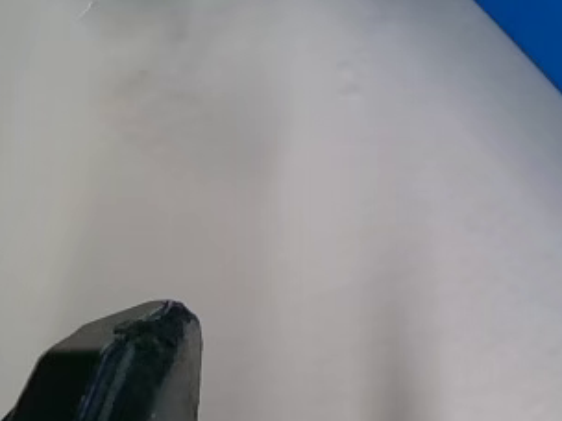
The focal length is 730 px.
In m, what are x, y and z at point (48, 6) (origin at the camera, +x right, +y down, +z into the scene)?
(-0.082, -0.072, 0.269)

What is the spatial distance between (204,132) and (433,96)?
0.249ft

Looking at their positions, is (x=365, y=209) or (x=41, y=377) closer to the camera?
(x=41, y=377)

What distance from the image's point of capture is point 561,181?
0.720ft

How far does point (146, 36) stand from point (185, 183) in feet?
0.21

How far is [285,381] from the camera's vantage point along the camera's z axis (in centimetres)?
18.8

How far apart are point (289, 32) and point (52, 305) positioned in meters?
0.12

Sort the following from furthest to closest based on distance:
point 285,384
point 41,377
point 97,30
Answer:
point 97,30 > point 285,384 > point 41,377

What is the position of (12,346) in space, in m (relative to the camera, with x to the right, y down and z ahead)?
(-0.072, 0.037, 0.199)

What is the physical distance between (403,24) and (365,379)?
0.13 meters

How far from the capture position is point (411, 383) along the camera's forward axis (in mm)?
186

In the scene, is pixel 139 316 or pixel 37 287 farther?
pixel 37 287

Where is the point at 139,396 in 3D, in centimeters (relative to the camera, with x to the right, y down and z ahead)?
(-1.3, 1.7, 6.8)

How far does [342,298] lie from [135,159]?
0.08 m

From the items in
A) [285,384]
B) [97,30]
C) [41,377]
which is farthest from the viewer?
[97,30]

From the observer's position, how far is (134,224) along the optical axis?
0.714ft

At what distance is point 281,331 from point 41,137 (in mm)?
102

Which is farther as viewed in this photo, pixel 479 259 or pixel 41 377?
pixel 479 259

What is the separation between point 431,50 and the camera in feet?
0.83

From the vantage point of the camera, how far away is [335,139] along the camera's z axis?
9.13 inches

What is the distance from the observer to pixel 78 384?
66mm

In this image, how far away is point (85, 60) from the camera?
255 mm

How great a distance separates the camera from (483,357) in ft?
0.62
